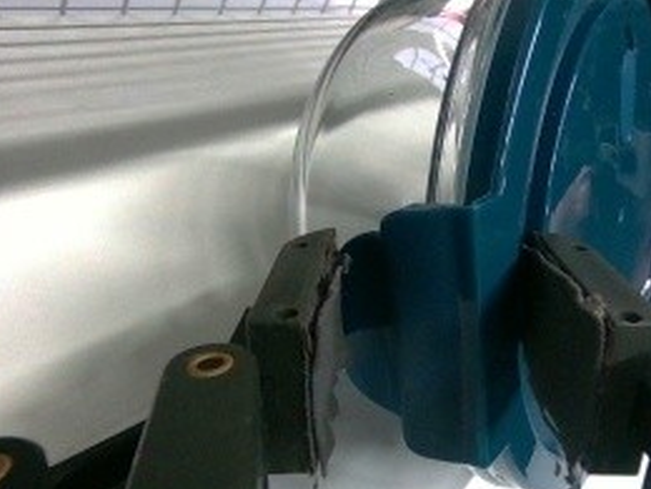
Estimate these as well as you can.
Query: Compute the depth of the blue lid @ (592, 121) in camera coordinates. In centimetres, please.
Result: Close to 13.8 centimetres.
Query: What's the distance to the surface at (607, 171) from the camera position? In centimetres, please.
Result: Somewhere near 15.7 centimetres.
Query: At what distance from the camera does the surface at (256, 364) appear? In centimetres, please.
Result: Close to 7.1 centimetres.
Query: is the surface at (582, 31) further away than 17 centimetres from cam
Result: No.
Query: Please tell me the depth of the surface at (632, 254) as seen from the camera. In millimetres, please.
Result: The depth is 179 millimetres.
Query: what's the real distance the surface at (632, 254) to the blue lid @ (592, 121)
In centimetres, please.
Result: About 6.6 centimetres apart.
